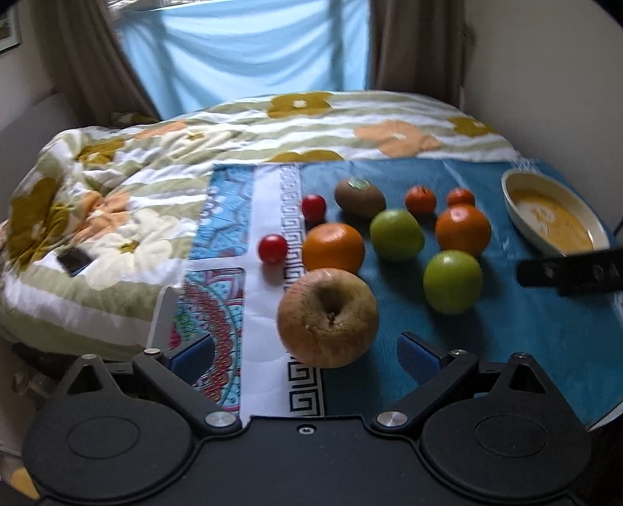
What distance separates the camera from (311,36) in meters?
1.173

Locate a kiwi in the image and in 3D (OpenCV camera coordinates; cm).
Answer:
(359, 194), at (5.8, -8.3, 30.9)

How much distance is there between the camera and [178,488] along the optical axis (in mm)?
39

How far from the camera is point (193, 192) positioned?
75.0cm

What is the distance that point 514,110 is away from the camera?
0.893 metres

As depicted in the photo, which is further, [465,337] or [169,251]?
[169,251]

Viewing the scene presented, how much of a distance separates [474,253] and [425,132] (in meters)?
0.837

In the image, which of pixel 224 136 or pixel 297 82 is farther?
pixel 297 82

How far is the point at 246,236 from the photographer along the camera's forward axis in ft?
1.047

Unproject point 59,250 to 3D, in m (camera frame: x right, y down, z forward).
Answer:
(-0.711, -0.054, 0.610)

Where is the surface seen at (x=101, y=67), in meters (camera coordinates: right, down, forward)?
(-1.092, -1.076, 0.959)

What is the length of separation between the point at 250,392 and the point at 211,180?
30.4 centimetres

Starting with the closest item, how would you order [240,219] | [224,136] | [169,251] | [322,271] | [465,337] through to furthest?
[322,271], [465,337], [240,219], [169,251], [224,136]

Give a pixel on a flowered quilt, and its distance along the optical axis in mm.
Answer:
[155,155], 884 mm

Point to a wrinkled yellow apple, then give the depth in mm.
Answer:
(328, 317), 185 mm

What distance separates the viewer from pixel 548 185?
1.115 feet

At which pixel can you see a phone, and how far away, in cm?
(74, 260), 59.0 cm

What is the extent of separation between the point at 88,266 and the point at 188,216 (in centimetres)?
28.9

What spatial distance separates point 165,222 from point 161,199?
5.18 inches

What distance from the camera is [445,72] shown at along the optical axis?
1.191 metres

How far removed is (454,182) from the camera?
375 mm
